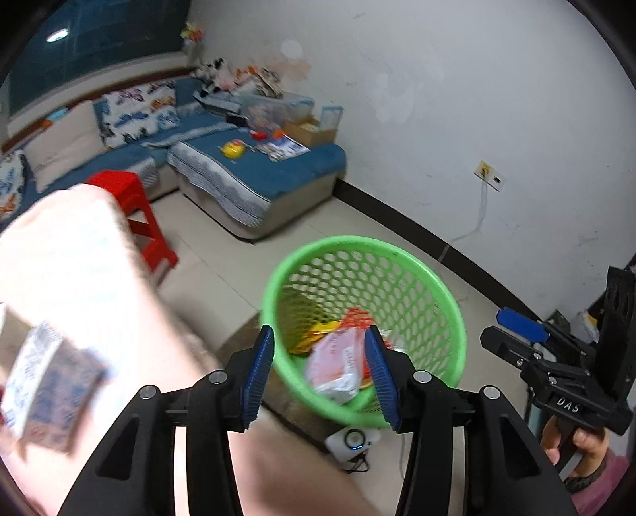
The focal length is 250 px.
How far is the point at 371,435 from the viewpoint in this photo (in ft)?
1.221

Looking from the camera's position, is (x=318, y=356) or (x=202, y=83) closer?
(x=318, y=356)

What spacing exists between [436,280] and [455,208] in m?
1.094

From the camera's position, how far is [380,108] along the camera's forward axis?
1.120 m

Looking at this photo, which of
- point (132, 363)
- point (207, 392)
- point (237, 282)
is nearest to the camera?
point (207, 392)

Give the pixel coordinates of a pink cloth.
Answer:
[80, 278]

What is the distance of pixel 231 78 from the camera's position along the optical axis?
4.606 feet

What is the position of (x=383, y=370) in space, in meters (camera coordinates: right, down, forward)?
(0.026, 0.039, 0.087)

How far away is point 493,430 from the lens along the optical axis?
0.046 metres

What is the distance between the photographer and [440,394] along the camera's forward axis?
2.56 inches

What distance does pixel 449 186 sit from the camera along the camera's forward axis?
3.761 feet

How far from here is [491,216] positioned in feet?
3.516

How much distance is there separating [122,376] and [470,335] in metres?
1.371

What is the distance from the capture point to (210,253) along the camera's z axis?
111.3 cm

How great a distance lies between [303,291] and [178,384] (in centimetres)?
23.8

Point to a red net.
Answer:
(357, 317)

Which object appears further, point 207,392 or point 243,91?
point 243,91

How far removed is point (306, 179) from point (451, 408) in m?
1.194

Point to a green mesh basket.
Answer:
(417, 274)

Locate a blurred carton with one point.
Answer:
(47, 388)

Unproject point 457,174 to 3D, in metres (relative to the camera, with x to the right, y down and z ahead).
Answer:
(0.751, -0.511, 1.083)
